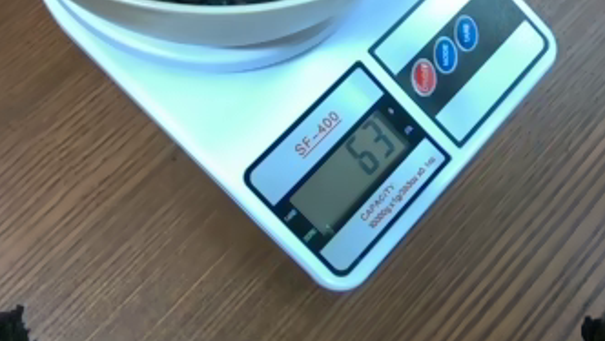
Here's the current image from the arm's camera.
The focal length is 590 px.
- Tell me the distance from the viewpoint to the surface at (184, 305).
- 0.236 m, roughly.
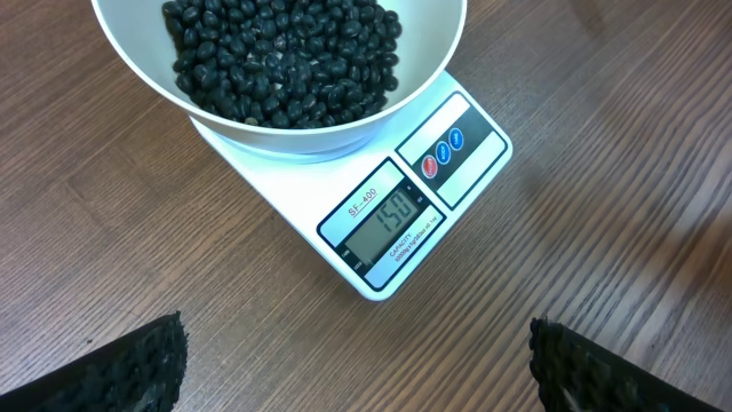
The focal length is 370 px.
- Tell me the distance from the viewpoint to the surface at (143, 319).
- 0.218 m, roughly.
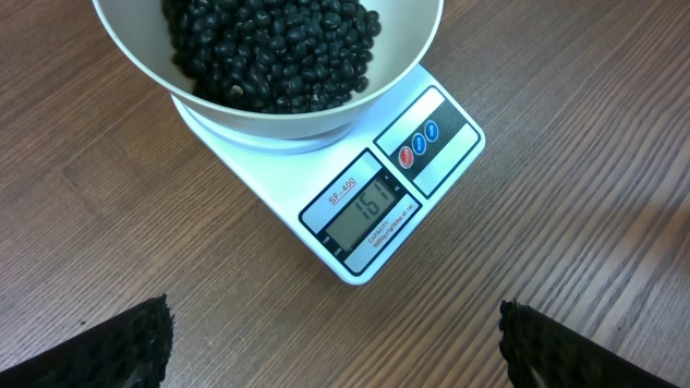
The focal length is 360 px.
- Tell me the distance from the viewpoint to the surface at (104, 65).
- 0.249 m, roughly.
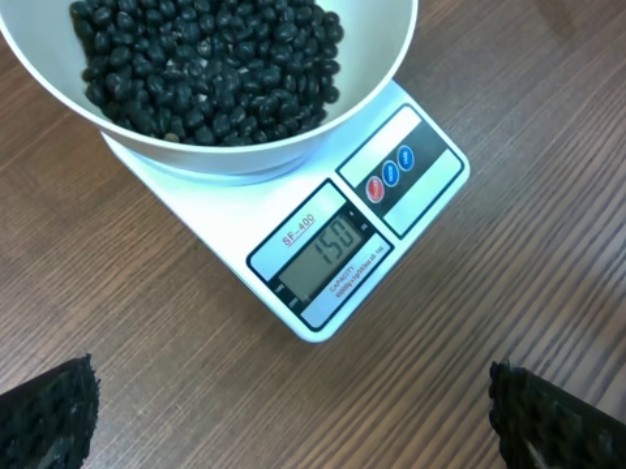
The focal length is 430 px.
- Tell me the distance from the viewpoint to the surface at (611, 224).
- 0.299 m, roughly.
